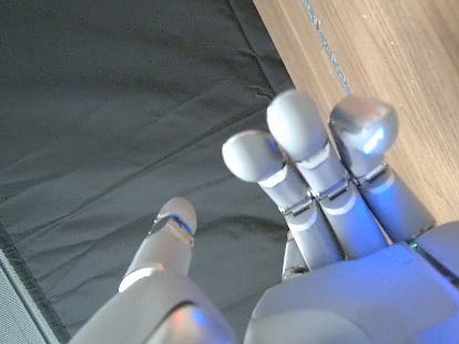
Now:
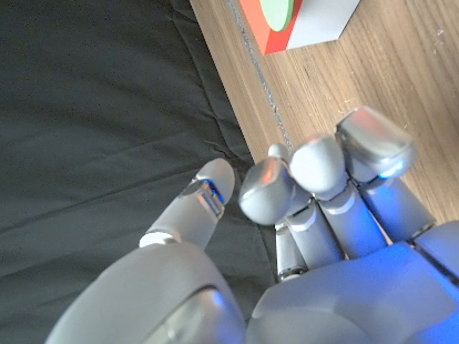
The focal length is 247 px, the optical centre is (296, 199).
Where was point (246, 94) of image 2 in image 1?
[283, 15]
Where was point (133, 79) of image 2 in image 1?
[167, 28]
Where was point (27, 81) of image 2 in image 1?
[80, 54]
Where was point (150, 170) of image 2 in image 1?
[199, 127]
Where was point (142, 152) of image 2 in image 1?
[189, 109]
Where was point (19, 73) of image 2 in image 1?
[72, 48]
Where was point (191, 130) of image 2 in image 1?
[232, 75]
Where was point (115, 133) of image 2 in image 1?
[162, 93]
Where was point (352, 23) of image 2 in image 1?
out of view
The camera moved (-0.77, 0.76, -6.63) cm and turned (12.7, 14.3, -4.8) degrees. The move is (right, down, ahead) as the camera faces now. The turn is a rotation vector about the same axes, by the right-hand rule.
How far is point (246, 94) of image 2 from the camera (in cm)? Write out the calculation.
In image 1: (283, 15)
Lens distortion: small, but non-square pixels can throw off triangulation
Depth ≈ 54.0 cm
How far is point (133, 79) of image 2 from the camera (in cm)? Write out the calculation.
In image 1: (167, 28)
Lens distortion: small, but non-square pixels can throw off triangulation
Depth ≈ 66.2 cm
